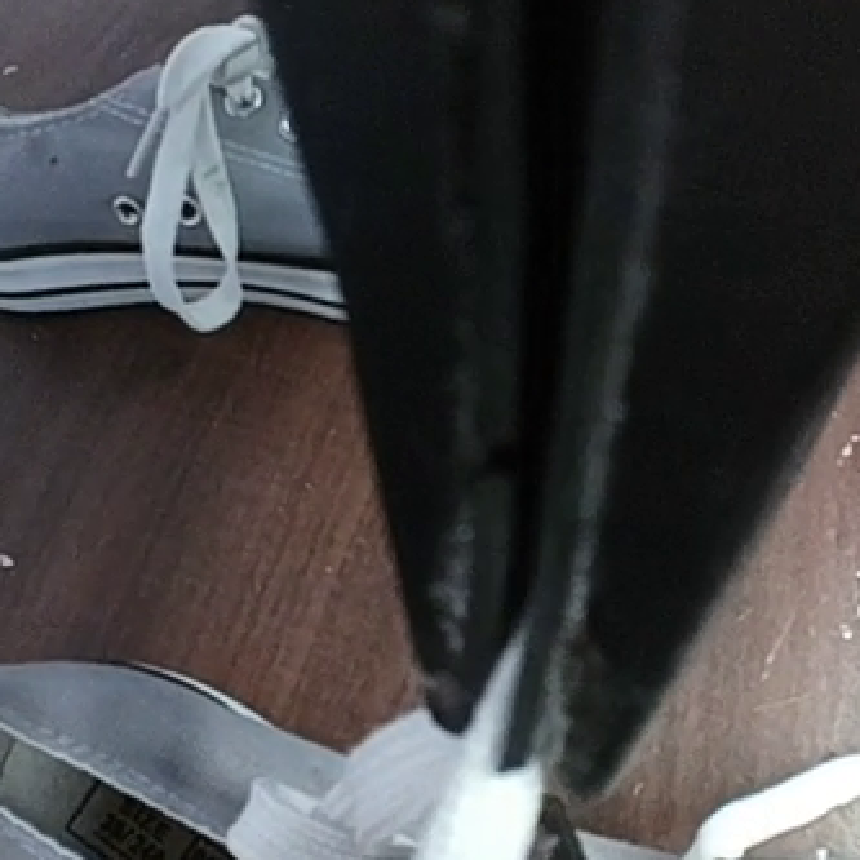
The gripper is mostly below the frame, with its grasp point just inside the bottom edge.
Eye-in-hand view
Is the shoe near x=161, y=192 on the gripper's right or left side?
left
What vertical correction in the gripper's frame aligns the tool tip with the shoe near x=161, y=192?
up: 5.0 cm
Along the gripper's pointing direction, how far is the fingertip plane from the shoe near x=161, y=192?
about 12.7 cm
